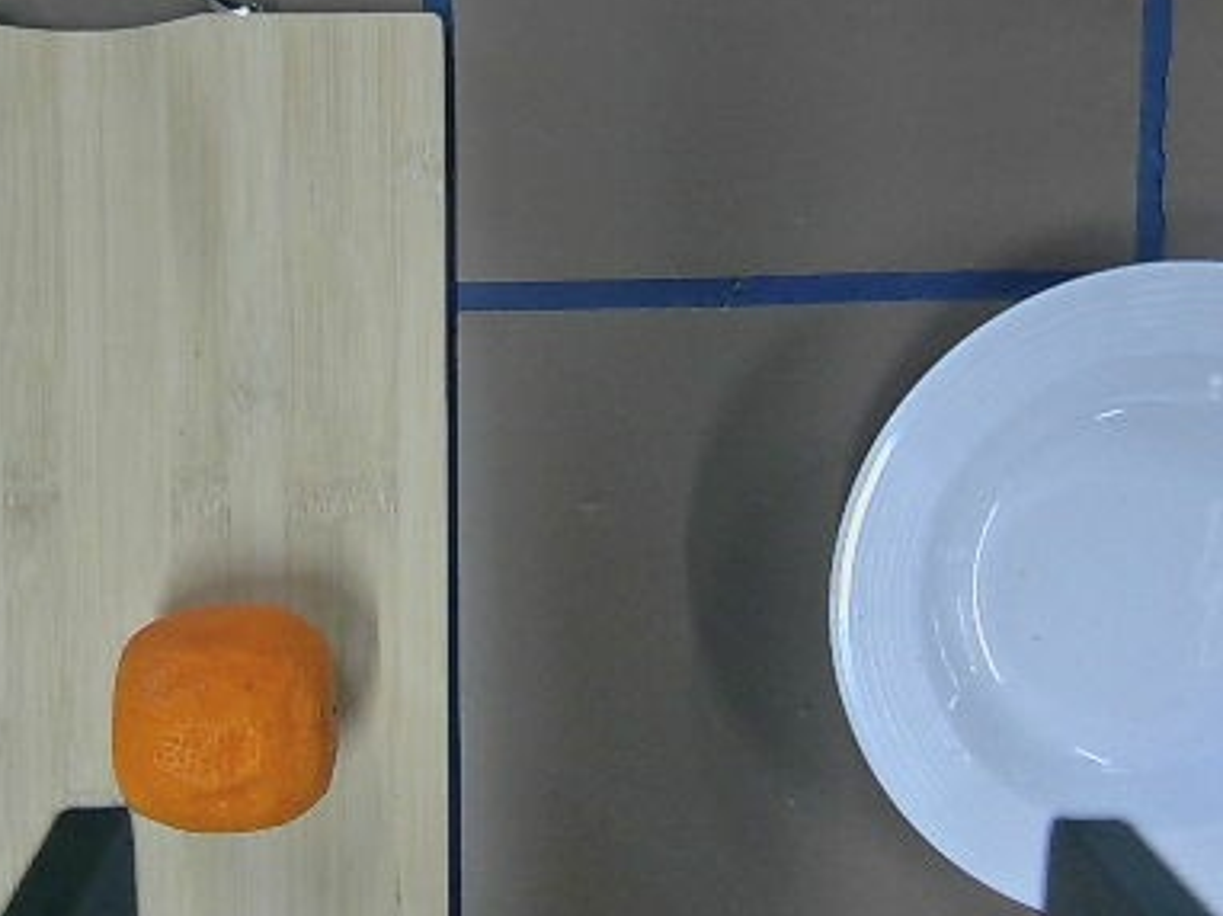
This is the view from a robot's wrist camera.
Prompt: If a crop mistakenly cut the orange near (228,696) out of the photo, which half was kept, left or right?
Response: right

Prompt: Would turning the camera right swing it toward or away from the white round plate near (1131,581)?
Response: toward

